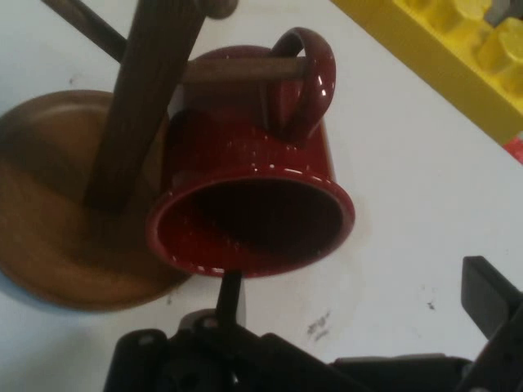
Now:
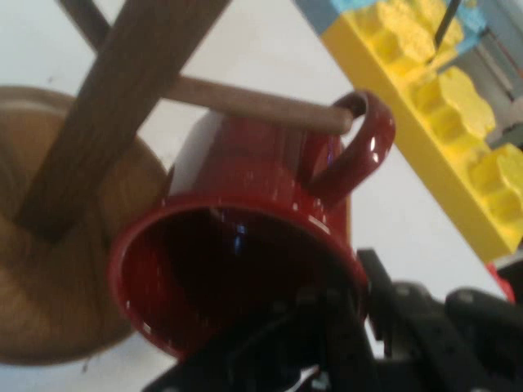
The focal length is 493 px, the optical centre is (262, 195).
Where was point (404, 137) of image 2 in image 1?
[403, 38]
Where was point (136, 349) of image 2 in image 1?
[204, 281]
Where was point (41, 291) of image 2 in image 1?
[119, 252]
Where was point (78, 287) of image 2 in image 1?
[146, 243]
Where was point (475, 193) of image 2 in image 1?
[484, 75]
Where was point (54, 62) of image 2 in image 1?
[70, 64]
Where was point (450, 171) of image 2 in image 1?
[455, 60]
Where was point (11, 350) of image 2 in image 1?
[111, 301]
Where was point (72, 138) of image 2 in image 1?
[112, 129]
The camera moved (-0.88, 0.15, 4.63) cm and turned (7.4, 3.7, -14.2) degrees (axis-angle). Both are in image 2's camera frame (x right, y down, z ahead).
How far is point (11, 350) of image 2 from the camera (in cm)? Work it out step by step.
Match in image 1: (111, 301)
Lens distortion: small
Without the rotation = (111, 301) rotated by (-7.4, -3.7, 14.2) degrees = (39, 325)
Shift in x = 39 − 11 = 28 px
Pixels from centre = 39 − 262 = -223 px
Depth = (focal length × move right − pixels from centre × move ahead) ÷ shift = (493 × (-0.88) − (-223) × 4.63) ÷ 28 = (-433.84 − (-1032.49)) ÷ 28 = 598.65 ÷ 28 = 21.4 cm
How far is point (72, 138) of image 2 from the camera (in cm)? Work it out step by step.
Match in image 1: (112, 129)
Lens distortion: small
Without the rotation = (112, 129) rotated by (-7.4, -3.7, 14.2) degrees = (92, 153)
Shift in x = 92 − 72 = 20 px
Pixels from centre = 92 − 262 = -170 px
Depth = (focal length × move right − pixels from centre × move ahead) ÷ shift = (493 × (-0.88) − (-170) × 4.63) ÷ 20 = (-433.84 − (-787.1)) ÷ 20 = 353.26 ÷ 20 = 17.7 cm
